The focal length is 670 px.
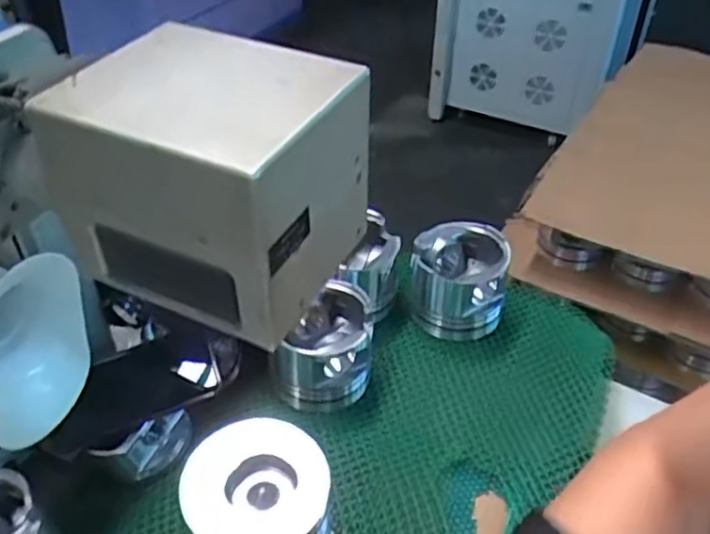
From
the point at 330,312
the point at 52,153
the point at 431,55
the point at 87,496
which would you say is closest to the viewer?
the point at 52,153

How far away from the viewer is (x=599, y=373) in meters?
0.768

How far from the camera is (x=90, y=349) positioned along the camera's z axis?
63.1cm

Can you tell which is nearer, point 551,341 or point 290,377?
point 290,377

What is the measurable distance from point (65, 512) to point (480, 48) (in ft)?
8.267

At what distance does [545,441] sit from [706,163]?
2.898 ft

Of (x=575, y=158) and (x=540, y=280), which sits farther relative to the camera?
(x=575, y=158)

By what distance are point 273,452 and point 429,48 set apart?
2.482 metres

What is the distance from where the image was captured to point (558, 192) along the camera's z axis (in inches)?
53.62

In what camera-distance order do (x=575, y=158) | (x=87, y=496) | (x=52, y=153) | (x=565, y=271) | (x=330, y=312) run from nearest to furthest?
(x=52, y=153), (x=87, y=496), (x=330, y=312), (x=565, y=271), (x=575, y=158)

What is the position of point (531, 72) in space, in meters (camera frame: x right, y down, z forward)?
(0.722, -0.797, 2.751)

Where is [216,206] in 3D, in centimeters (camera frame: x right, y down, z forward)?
(-5.3, -2.3, 25.6)

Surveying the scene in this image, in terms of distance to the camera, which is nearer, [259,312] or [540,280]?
[259,312]

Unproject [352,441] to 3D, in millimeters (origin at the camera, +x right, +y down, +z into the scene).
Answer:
(-2, 178, 685)

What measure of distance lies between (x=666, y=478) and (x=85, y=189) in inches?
12.59

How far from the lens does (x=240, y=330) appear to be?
0.995 ft

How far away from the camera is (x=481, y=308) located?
782 millimetres

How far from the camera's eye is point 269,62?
299mm

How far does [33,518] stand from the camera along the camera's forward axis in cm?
55.2

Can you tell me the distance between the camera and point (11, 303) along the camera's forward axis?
58.3 cm

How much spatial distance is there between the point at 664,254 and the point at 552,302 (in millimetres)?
483

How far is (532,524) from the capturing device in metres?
0.385

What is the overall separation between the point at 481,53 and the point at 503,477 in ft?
7.880
